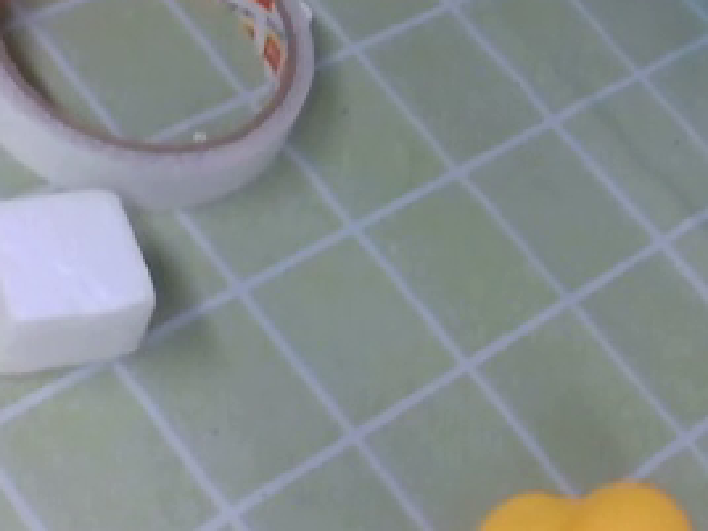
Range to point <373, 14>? The camera is 47.8 cm from point <373, 14>.
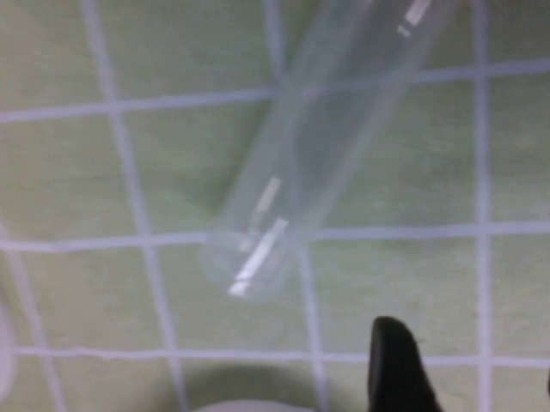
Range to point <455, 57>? The camera is 14.2 cm from point <455, 57>.
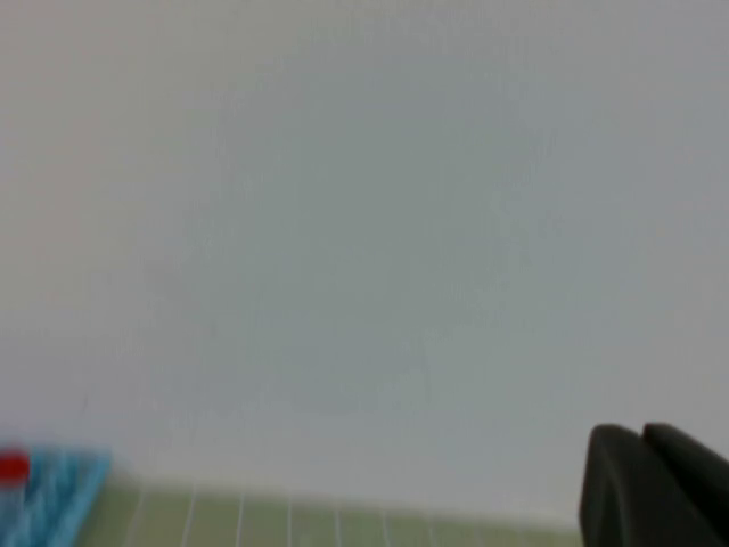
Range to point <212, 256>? The camera is 55.8 cm from point <212, 256>.
